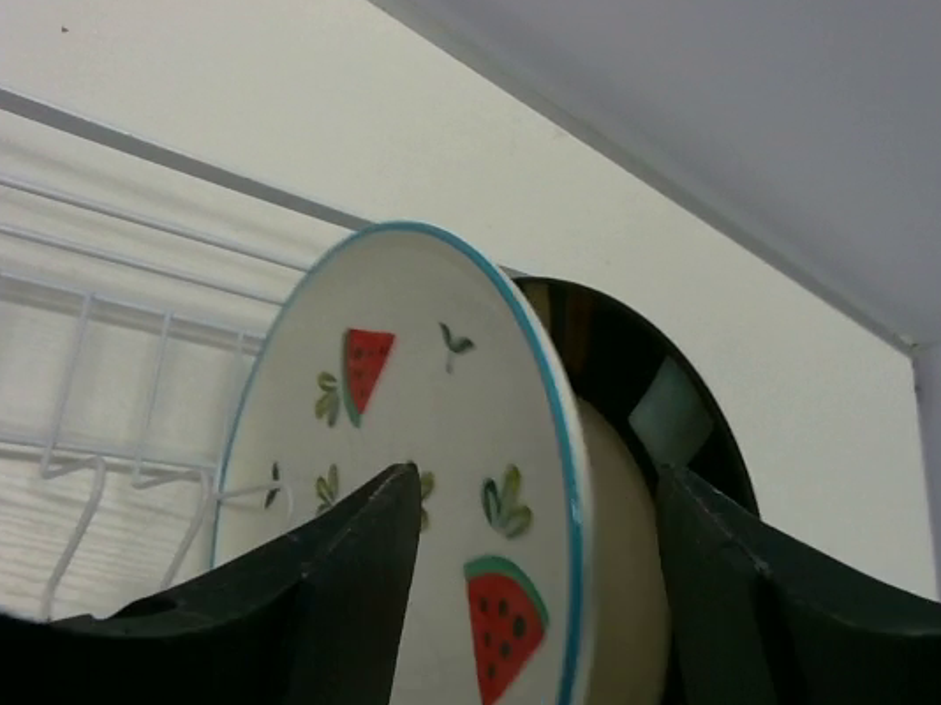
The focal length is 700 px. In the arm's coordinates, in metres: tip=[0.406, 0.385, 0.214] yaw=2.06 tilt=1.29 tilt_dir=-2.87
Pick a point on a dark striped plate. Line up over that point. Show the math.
Dark striped plate: pixel (656, 386)
Spot straight below the gripper: (271, 563)
Error right in the picture ≈ 0.046 m
Error up in the picture ≈ 0.033 m
Picture right, in the arm's axes = (cos(yaw), sin(yaw)) = (cos(2.06), sin(2.06)) = (-0.470, 0.883)
Picture up, in the arm's axes = (-sin(yaw), cos(yaw)) = (-0.883, -0.470)
Move = error right × picture right + error up × picture up = 0.046 × (-0.470, 0.883) + 0.033 × (-0.883, -0.470) = (-0.051, 0.025) m
New position = tip + move = (0.406, 0.385) + (-0.051, 0.025) = (0.355, 0.410) m
Distance to move = √((-0.051)² + 0.025²) = 0.057 m
Lined up before the move (within 0.02 m)? 0.057 ≥ 0.02, so no
